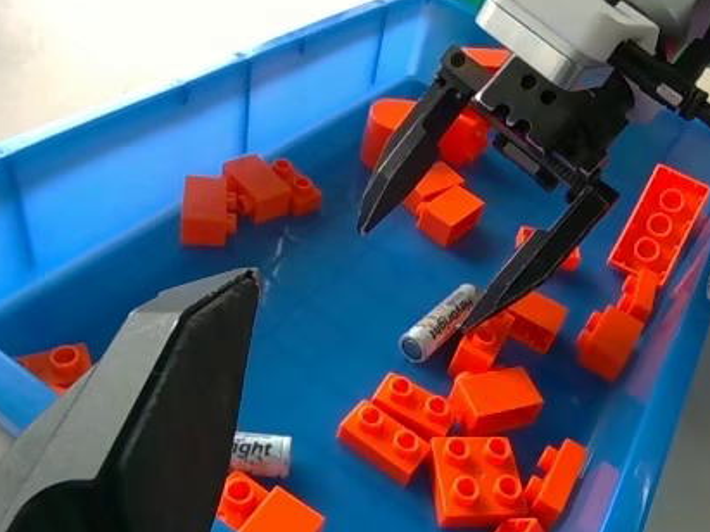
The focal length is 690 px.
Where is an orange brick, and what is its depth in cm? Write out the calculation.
Location: (372, 434)
Endpoints: (347, 415), (417, 465)
Size in pixels = sqrt((417 - 347)^2 + (465 - 415)^2) = 86 px
Physical size: about 2.9 cm
Distance from the camera = focal length * physical size / size in pixels = 690 * 2.9 / 86 = 23.3 cm
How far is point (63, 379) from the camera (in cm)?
21.1
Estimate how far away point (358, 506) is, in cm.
21.8
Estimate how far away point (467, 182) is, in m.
0.368
